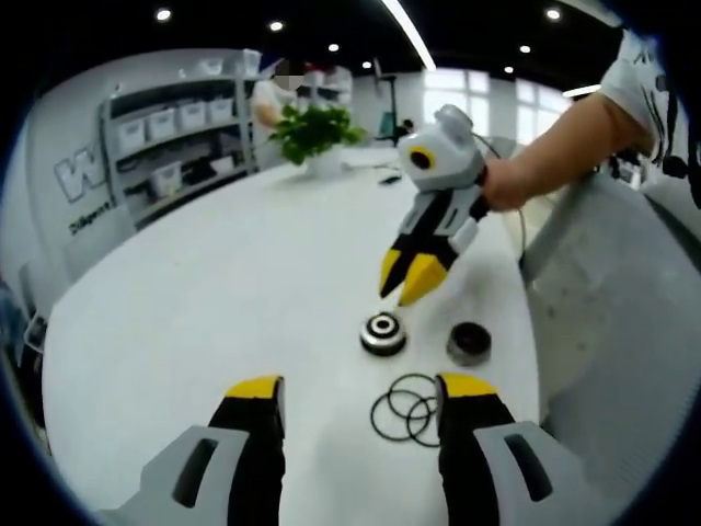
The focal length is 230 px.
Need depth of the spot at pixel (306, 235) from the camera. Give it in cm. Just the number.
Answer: 41.5
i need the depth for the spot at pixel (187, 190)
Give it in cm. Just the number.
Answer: 163.9
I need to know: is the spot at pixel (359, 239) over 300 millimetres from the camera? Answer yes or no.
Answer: yes
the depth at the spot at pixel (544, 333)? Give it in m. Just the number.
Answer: 0.963
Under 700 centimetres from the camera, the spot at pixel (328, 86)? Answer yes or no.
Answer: yes
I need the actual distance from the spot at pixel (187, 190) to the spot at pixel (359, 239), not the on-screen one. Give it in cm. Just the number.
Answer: 210.6
